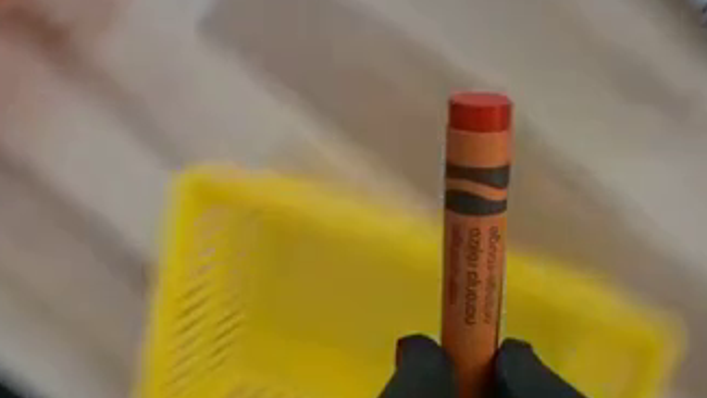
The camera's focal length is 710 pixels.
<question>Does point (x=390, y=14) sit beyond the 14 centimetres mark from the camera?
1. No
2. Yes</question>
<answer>2.</answer>
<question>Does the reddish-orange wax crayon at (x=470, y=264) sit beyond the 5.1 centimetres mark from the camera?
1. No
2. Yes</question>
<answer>2.</answer>
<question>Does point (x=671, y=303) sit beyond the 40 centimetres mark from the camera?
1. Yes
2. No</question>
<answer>2.</answer>
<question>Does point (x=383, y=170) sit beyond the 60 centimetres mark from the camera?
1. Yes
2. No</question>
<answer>2.</answer>
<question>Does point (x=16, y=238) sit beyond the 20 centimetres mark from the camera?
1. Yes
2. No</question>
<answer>1.</answer>
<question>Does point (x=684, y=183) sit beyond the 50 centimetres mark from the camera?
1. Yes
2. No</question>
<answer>2.</answer>
